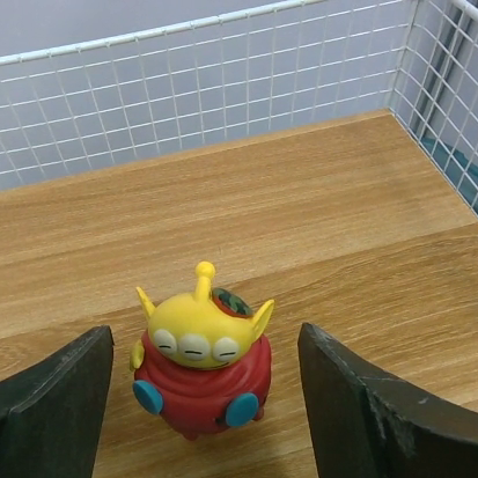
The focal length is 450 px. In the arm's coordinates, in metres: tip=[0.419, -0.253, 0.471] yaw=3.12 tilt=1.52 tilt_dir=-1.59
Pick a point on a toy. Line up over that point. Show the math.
Toy: pixel (200, 359)
Where the gripper would land: (203, 336)
Offset right in the picture ≈ 0.001 m
Offset up in the picture ≈ -0.021 m
Picture right, in the arm's axes = (cos(yaw), sin(yaw)) = (cos(3.12), sin(3.12)) = (-1.000, 0.022)
Picture up, in the arm's axes = (-sin(yaw), cos(yaw)) = (-0.022, -1.000)
Move = offset right * picture right + offset up * picture up = 0.001 * (-1.000, 0.022) + (-0.021) * (-0.022, -1.000) = (-0.001, 0.021) m
New position = tip + move = (0.419, -0.253) + (-0.001, 0.021) = (0.418, -0.232) m
Distance to move = sqrt((-0.001)^2 + 0.021^2) = 0.021 m
Lined up already (within 0.02 m)? 0.021 >= 0.02, so no
